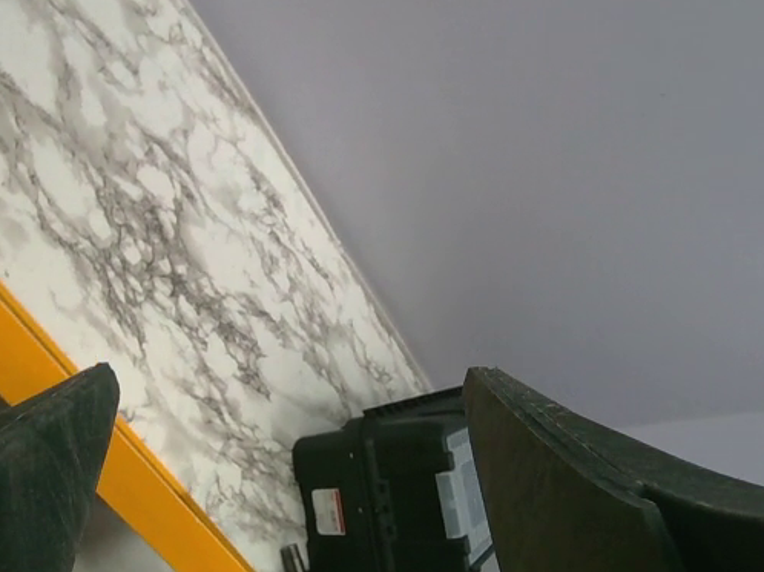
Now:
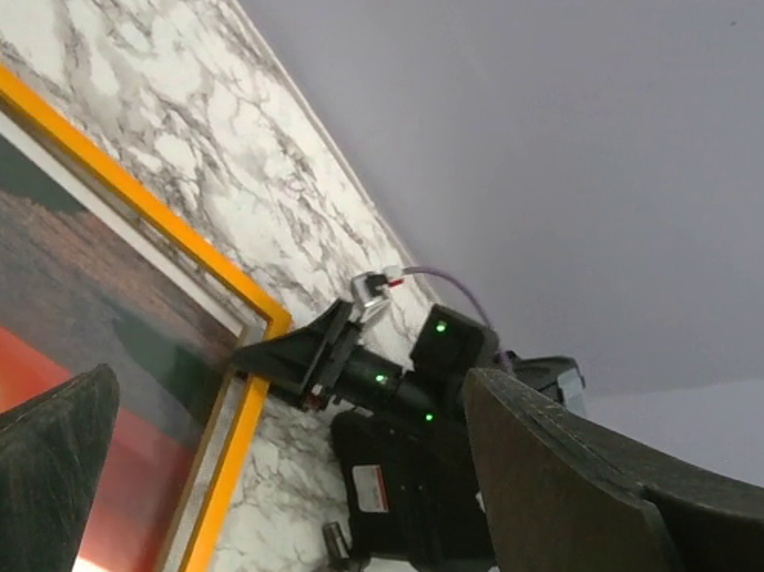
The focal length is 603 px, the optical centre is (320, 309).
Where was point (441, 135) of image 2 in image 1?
[404, 180]
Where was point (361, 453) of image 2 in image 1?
[321, 476]
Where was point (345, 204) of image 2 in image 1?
[313, 240]
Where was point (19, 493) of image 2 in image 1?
on the gripper
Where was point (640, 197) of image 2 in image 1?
[585, 245]
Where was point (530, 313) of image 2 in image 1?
[484, 351]
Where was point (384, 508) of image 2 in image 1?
[341, 531]
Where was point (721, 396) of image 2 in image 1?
[660, 434]
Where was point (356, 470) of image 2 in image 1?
[315, 493]
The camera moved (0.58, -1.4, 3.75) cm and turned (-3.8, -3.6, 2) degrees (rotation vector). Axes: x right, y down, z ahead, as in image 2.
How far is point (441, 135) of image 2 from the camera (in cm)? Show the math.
Match in image 1: (404, 180)
Lens distortion: small
With the camera's turn undone = (404, 180) rotated by (3.8, 3.6, -2) degrees = (439, 132)
Disparity in y = 132 - 135 = -3 px, too small to triangulate
Depth ≈ 84.0 cm
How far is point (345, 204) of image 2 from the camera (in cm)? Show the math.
Match in image 1: (313, 240)
Lens distortion: small
With the camera's turn undone = (313, 240) rotated by (3.8, 3.6, -2) degrees = (348, 199)
Disparity in y = 199 - 204 = -5 px, too small to triangulate
Depth ≈ 88.4 cm
